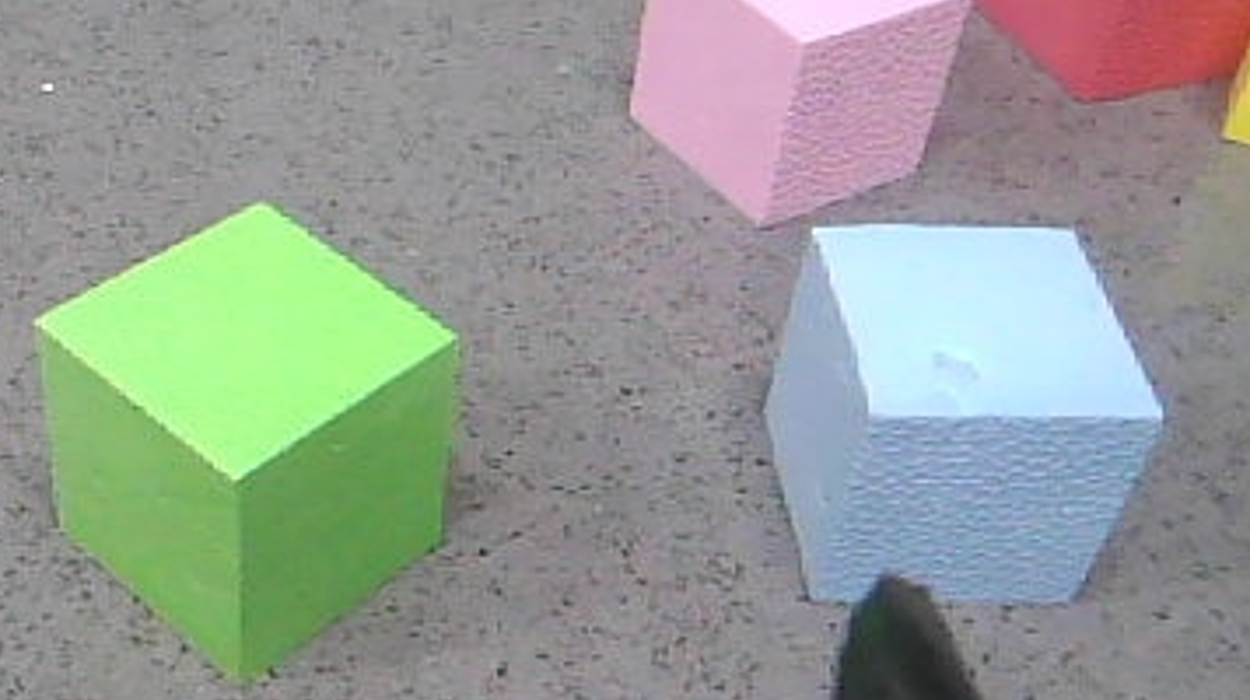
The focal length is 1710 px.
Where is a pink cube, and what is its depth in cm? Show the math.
Position in the image: (796, 40)
Opposite edges: (644, 14), (937, 100)
Size in pixels = √((937 - 644)² + (100 - 14)²) = 305 px
Real size ≈ 8.5 cm
Distance = focal length · real size / size in pixels = 1710 · 8.5 / 305 = 47.7 cm
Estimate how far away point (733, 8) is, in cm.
45.7
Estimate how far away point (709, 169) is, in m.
0.493
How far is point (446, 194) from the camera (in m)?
0.482
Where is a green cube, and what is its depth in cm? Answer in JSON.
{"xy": [253, 407], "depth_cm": 32.5}
